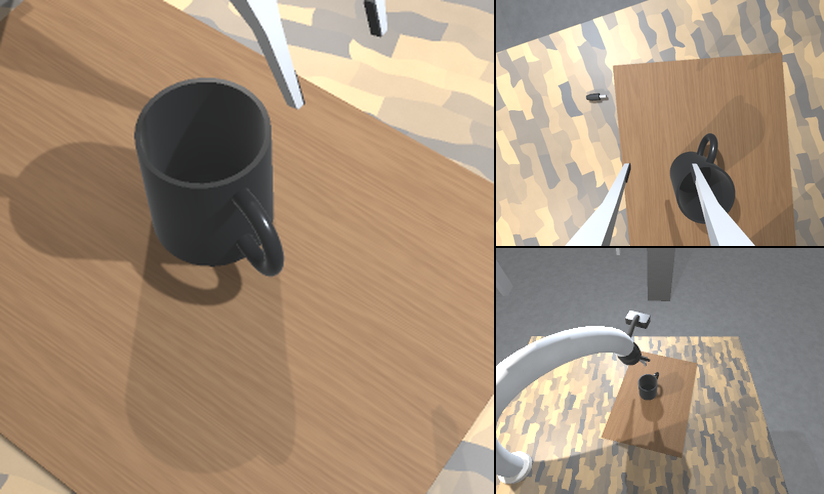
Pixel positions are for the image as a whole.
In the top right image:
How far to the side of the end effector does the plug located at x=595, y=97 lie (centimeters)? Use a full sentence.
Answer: Measured left/right from the fingertips, the plug located at x=595, y=97 sits 10.3 cm to the left.
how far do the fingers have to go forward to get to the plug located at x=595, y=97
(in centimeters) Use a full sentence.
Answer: The gripper's remaining advance to be level with the plug located at x=595, y=97 is 12.2 cm.
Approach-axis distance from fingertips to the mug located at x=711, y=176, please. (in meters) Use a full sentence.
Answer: Along the tool axis, the mug located at x=711, y=176 sits beyond the tool tip by 0.085 m.
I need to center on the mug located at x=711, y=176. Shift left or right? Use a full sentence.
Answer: To grasp the mug located at x=711, y=176, the jaws have to slide right.
